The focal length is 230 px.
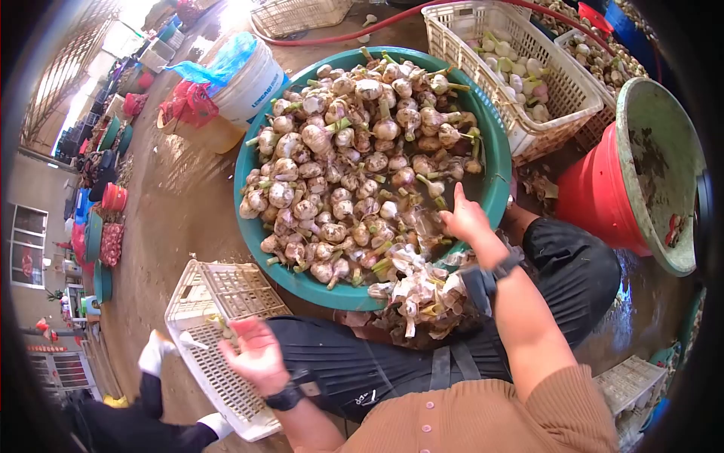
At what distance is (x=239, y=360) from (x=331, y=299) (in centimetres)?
25.4

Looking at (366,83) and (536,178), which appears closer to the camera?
(366,83)

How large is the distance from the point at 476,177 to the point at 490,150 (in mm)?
77

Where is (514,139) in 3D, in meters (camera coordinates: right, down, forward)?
(0.398, -0.229, 0.460)

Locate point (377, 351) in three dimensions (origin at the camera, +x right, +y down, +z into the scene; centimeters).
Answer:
(3.8, 24.4, 41.5)

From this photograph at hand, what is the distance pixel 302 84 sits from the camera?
66.4cm

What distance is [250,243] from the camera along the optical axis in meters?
0.58

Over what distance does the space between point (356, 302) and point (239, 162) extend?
0.53m

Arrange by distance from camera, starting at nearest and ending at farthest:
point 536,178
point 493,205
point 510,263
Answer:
point 510,263, point 493,205, point 536,178

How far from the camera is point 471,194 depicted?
1.680ft

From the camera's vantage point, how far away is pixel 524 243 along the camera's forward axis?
43.7 centimetres

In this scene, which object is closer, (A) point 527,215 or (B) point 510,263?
(B) point 510,263

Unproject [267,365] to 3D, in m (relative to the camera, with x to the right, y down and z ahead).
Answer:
(-0.135, 0.203, 0.282)

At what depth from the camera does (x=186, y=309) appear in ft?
2.17

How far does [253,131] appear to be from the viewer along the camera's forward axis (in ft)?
2.07

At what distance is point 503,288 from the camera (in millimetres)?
285

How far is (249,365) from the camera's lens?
0.28 m

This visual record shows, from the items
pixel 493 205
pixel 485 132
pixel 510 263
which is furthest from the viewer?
pixel 485 132

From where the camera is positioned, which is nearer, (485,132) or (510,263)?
(510,263)

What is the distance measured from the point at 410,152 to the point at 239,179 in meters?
0.50

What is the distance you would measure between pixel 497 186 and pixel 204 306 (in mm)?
1054

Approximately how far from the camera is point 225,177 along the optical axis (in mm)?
1003

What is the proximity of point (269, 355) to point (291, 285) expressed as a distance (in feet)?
0.77
